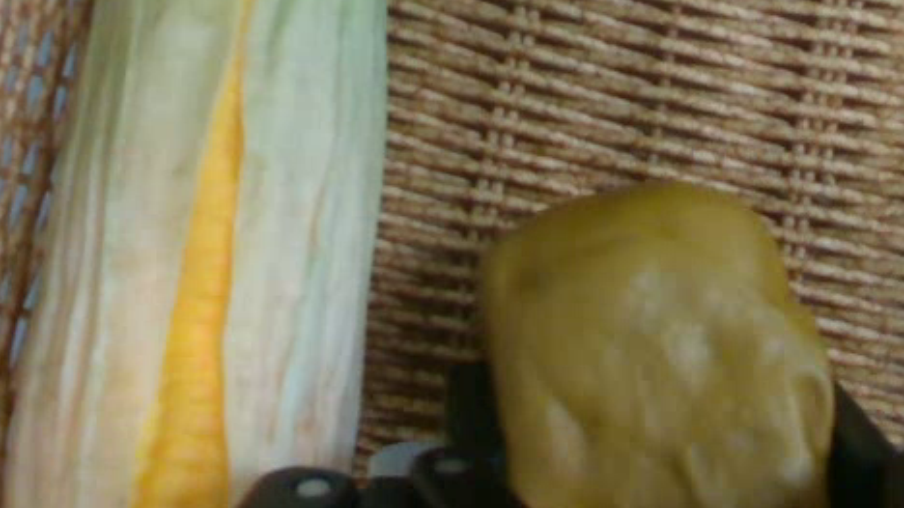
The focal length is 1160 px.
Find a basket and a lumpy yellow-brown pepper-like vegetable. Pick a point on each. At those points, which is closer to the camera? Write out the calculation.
Basket: at (819, 35), depth ~ 23.3 cm
Lumpy yellow-brown pepper-like vegetable: at (665, 393), depth ~ 15.3 cm
Compare the depths: 15.3 < 23.3
Closer: lumpy yellow-brown pepper-like vegetable
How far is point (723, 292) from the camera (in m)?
0.157
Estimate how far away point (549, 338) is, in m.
0.158
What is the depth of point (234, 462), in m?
0.169
